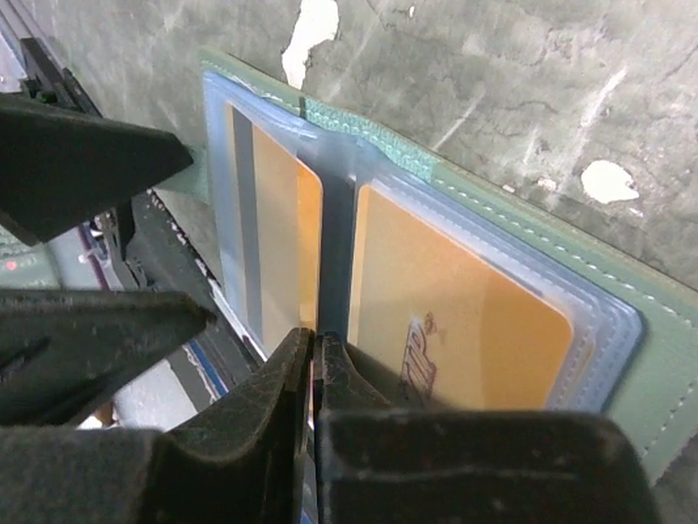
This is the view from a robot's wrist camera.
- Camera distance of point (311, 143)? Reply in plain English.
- About 13.3 cm from the camera.
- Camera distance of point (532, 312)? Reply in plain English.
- About 9.3 cm from the camera.
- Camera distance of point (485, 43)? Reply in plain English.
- About 9.1 cm from the camera.
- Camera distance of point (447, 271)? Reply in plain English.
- About 10.6 cm from the camera.
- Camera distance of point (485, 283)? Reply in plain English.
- About 9.9 cm from the camera.
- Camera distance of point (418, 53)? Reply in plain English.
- About 10.3 cm from the camera.
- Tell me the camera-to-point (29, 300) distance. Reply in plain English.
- Estimated at 11.2 cm.
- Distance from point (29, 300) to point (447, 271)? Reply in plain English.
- Around 9.2 cm, point to point.
